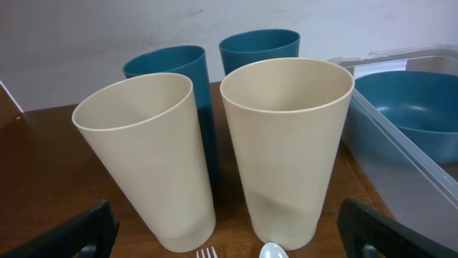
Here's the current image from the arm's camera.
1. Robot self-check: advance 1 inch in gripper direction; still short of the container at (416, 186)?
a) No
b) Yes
b
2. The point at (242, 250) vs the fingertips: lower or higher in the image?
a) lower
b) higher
a
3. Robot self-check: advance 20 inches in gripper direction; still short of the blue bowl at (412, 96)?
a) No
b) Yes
a
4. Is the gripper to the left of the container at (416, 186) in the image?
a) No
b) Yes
b
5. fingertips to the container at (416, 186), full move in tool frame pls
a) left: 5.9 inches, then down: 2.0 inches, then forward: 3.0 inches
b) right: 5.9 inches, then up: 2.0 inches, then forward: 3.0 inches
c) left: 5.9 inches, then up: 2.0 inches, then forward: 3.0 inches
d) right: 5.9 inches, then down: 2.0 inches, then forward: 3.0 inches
d
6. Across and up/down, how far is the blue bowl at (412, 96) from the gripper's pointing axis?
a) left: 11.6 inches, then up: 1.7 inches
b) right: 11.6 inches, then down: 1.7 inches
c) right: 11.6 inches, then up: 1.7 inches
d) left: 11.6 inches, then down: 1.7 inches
b
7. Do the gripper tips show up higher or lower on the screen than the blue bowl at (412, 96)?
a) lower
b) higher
a
